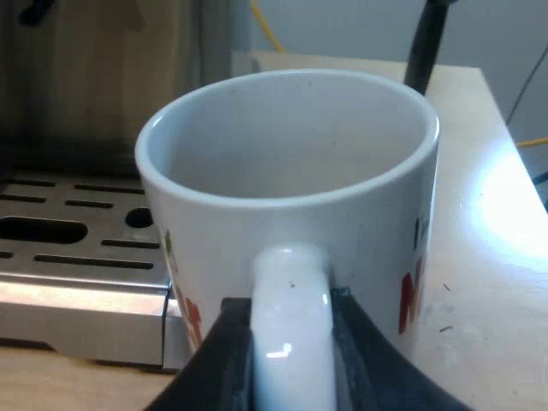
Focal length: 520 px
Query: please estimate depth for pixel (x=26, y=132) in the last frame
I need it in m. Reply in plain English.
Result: Close to 0.361 m.
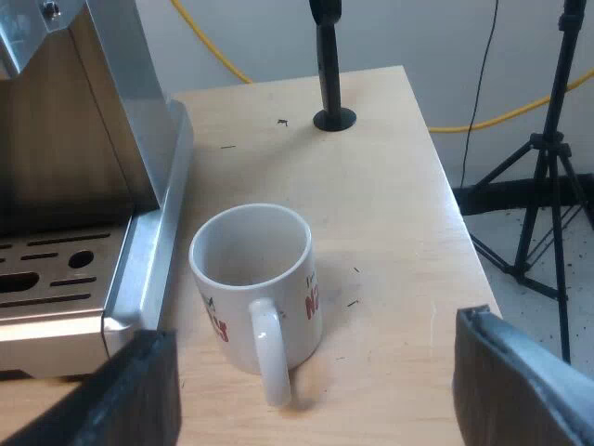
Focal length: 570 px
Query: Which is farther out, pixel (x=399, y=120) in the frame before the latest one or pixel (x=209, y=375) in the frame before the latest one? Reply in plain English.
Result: Pixel (x=399, y=120) in the frame before the latest one is the farther one.
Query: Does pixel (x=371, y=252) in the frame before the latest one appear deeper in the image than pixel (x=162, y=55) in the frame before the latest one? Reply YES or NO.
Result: NO
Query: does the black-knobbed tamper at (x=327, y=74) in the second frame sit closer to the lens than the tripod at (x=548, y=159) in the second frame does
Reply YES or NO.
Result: YES
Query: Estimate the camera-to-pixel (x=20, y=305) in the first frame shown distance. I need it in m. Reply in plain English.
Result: Maybe 0.280 m.
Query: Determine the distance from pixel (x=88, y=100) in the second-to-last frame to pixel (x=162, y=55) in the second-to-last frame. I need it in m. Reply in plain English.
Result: Somewhere around 0.061 m.
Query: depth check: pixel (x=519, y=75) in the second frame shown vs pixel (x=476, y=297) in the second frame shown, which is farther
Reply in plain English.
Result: My answer is pixel (x=519, y=75) in the second frame shown.
